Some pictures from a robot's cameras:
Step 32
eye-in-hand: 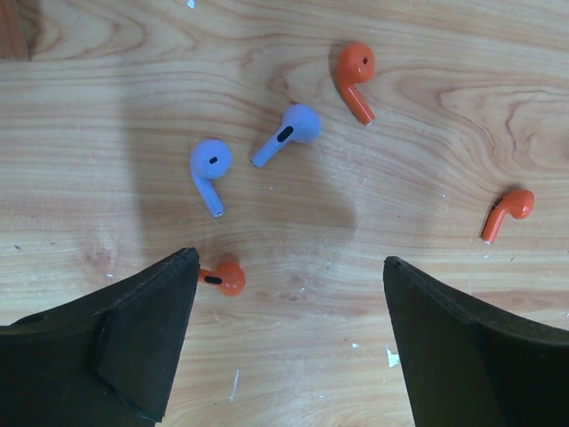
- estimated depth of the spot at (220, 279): 15.7 centimeters
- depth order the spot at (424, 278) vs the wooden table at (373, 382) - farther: The wooden table at (373, 382)
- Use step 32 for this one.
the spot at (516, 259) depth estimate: 19.7 centimeters
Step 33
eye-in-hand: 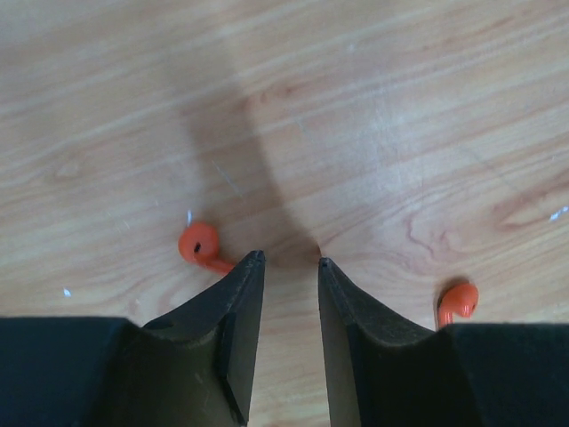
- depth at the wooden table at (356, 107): 13.2 centimeters
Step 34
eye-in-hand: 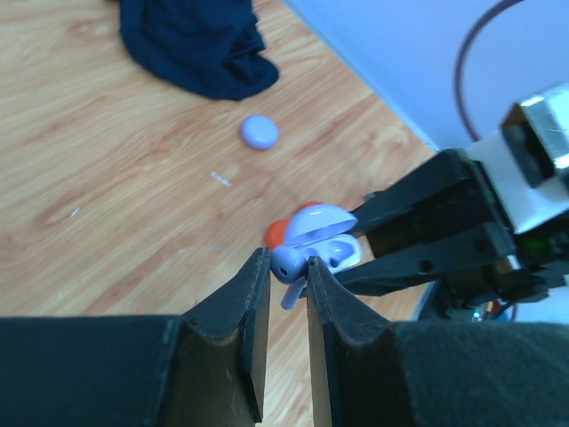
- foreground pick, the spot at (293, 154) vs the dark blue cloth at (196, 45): The dark blue cloth at (196, 45)
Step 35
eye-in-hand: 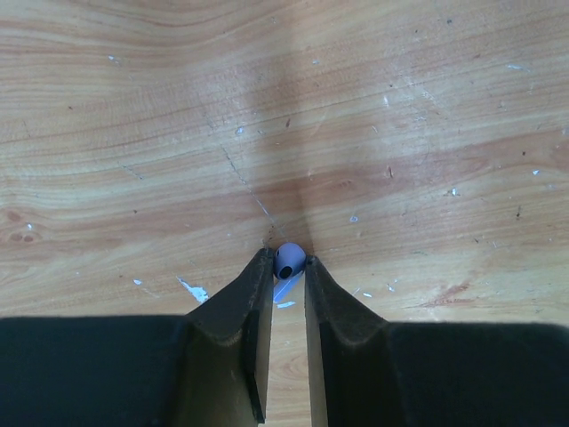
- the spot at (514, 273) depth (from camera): 14.9 centimeters
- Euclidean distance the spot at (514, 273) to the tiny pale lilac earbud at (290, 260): 9.8 centimeters
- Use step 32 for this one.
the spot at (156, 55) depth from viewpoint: 13.2 centimeters
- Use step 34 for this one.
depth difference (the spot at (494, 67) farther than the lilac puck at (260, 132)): 14.1 centimeters
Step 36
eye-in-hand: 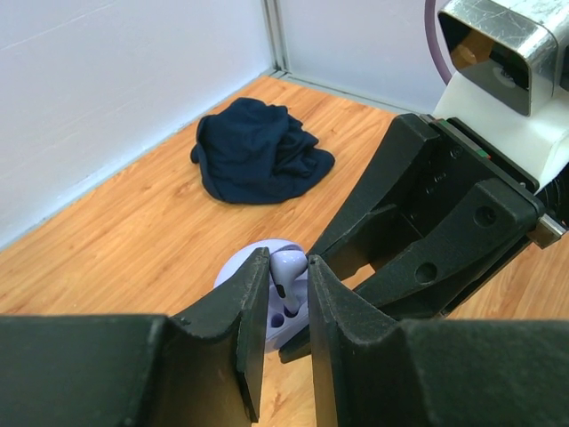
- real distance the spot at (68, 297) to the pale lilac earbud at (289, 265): 46.1 centimeters
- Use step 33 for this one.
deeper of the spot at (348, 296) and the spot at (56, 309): The spot at (56, 309)
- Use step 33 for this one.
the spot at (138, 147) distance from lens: 12.9 centimeters
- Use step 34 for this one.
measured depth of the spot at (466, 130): 68.2 centimeters
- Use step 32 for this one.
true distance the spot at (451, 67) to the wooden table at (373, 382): 17.9 centimeters
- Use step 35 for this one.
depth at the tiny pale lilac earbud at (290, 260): 14.1 centimeters
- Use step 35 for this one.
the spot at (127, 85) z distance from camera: 12.2 centimeters
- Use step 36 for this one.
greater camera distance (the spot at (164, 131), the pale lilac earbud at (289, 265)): The spot at (164, 131)
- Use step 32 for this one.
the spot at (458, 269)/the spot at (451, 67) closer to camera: The spot at (451, 67)
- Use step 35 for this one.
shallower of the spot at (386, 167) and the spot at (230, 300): The spot at (230, 300)
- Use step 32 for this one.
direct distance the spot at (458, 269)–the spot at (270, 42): 15.2 centimeters
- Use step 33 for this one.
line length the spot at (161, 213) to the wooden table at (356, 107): 8.7 centimeters
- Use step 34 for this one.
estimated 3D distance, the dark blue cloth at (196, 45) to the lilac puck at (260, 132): 12.9 centimeters
